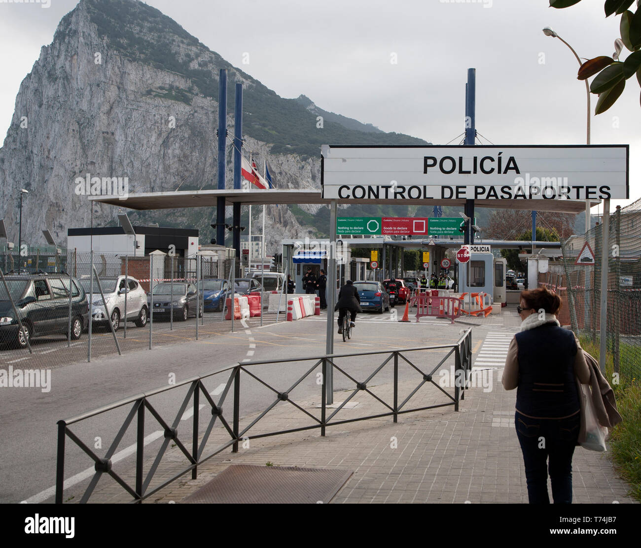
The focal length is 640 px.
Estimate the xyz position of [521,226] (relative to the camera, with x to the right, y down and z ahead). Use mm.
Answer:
(23645, -5586, 74750)

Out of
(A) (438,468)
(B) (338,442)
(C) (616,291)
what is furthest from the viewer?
(C) (616,291)

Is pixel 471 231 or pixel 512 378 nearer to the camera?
pixel 512 378

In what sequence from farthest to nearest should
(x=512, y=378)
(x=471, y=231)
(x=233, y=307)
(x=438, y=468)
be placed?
(x=471, y=231) → (x=233, y=307) → (x=438, y=468) → (x=512, y=378)

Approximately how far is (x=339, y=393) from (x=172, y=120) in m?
25.2

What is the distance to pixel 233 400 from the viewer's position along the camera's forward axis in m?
6.64

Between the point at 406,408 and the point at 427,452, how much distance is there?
7.57 feet

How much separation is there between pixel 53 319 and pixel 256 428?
8893 millimetres

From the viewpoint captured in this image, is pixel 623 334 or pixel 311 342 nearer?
pixel 623 334

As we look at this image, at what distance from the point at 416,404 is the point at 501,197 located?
9.99ft

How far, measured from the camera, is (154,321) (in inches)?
915

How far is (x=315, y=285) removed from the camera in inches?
1411

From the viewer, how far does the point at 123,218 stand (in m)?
28.5

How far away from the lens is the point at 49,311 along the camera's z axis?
47.1 ft

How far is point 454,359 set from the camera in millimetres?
9195

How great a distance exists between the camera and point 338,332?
1895 cm

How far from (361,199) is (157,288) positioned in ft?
45.0

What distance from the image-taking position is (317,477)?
5.56 m

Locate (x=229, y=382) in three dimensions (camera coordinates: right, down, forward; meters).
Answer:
(-0.89, 1.06, 6.26)

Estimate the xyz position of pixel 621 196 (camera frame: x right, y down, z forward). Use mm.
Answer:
(3845, -992, 8133)

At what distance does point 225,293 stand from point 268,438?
649 inches

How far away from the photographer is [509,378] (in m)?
4.23

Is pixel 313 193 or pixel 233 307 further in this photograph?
pixel 313 193
